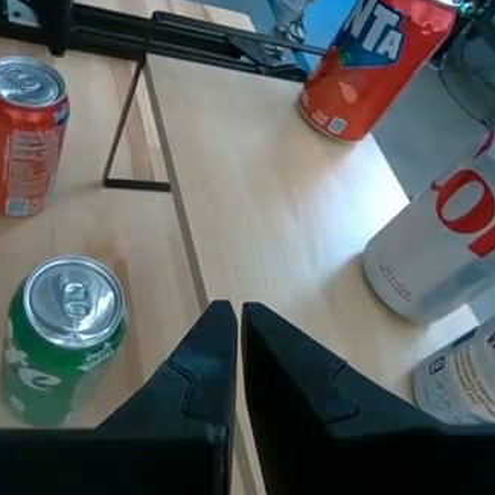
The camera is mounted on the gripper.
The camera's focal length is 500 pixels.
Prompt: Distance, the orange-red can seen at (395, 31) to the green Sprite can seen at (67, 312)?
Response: They're about 270 mm apart.

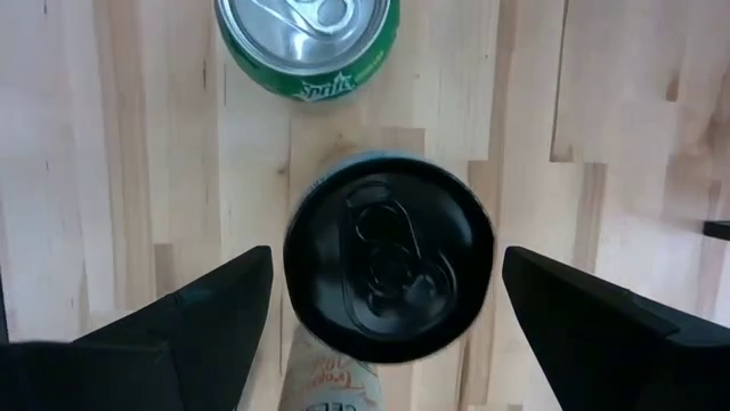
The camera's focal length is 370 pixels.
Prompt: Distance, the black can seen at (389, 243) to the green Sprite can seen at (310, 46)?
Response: They're about 69 mm apart.

